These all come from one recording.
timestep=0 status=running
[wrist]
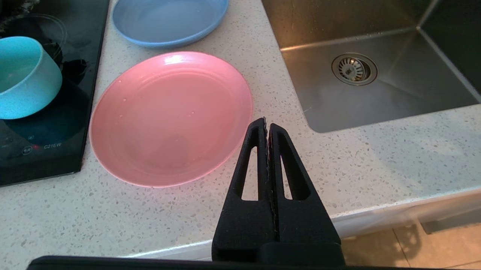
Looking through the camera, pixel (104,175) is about 10.9in away.
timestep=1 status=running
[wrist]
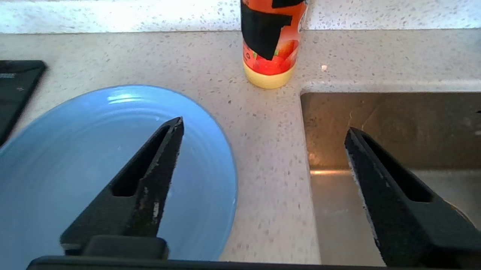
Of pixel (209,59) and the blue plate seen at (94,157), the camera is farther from pixel (209,59).
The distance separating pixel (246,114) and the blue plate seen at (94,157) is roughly 5.7in.
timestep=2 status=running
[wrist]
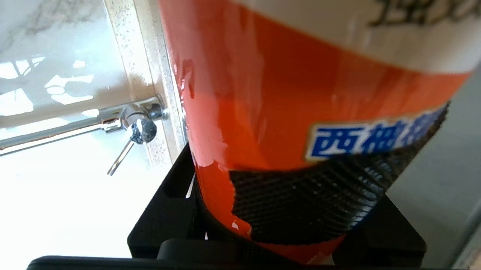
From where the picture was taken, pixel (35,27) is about 14.2in away.
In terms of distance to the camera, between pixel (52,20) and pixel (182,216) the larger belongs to pixel (52,20).
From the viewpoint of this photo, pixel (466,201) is 10.6in away.
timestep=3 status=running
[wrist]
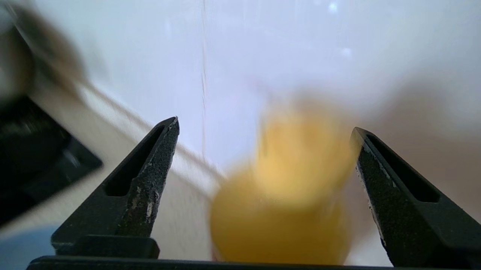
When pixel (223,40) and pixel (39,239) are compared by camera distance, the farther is pixel (39,239).
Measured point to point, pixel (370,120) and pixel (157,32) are 8.5in apart.
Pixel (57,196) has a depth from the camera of 11.8in.
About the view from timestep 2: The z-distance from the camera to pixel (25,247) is 19.7in.
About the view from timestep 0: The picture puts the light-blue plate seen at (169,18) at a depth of 16.7in.
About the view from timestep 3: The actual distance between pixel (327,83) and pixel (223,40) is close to 3.7in.
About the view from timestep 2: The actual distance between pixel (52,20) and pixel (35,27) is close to 1.0in.
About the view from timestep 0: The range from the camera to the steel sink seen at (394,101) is 22.3in.
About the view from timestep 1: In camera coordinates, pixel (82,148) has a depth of 8.7in.
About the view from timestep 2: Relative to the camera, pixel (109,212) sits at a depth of 22.2in.
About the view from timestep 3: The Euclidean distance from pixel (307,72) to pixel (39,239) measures 11.8in.
